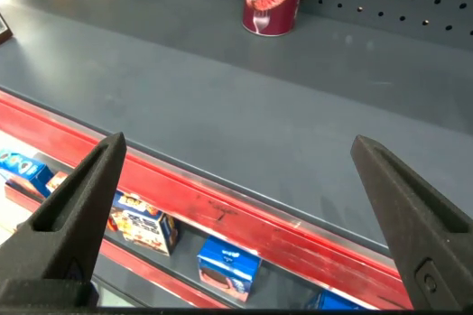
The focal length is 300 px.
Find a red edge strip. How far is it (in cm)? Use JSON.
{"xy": [324, 262], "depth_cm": 20.6}
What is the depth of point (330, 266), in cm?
20.5
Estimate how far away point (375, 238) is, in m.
0.208
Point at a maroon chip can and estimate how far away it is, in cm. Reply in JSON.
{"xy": [270, 11], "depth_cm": 34.5}
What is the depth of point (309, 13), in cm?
40.3
